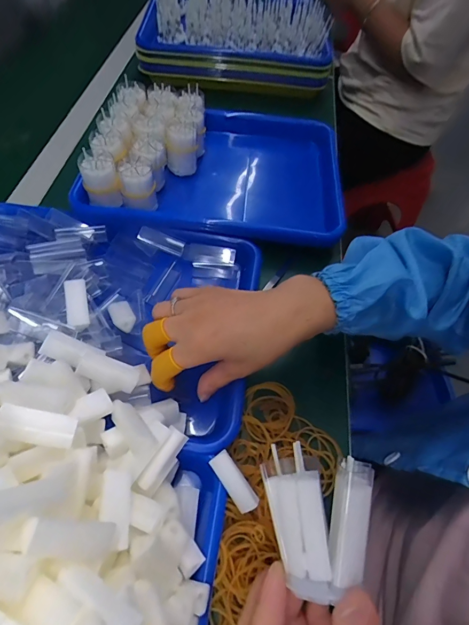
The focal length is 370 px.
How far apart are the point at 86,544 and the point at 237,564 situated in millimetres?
126

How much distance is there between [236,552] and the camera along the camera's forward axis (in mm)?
278

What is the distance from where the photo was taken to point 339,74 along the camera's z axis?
1.15 m

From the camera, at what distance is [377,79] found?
0.95 meters

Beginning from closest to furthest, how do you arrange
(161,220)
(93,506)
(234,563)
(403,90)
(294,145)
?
(93,506)
(234,563)
(161,220)
(294,145)
(403,90)

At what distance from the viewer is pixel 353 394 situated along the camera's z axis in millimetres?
625

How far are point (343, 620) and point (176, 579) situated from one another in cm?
11.9

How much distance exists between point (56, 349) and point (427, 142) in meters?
1.10

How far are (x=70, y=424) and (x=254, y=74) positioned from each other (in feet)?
2.26

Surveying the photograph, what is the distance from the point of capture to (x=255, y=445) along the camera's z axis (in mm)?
318

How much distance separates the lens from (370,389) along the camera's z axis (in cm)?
62.8

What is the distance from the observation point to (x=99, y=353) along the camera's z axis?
0.29 metres

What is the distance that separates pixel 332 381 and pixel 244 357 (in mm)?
186

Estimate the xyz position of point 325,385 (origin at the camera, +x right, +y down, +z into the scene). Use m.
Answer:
(0.109, 0.087, 0.439)

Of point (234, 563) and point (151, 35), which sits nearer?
point (234, 563)

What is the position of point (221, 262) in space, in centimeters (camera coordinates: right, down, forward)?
(-1.5, -5.9, 43.5)

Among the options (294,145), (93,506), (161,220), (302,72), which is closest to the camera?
(93,506)

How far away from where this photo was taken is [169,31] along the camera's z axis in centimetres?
65.8

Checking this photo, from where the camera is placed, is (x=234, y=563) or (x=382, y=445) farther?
(x=382, y=445)

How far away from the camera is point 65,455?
22.9cm

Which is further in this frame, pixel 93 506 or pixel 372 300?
pixel 372 300

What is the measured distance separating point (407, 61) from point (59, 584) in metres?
1.20

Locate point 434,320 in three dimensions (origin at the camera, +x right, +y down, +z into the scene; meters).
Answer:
(0.182, 0.007, 0.334)
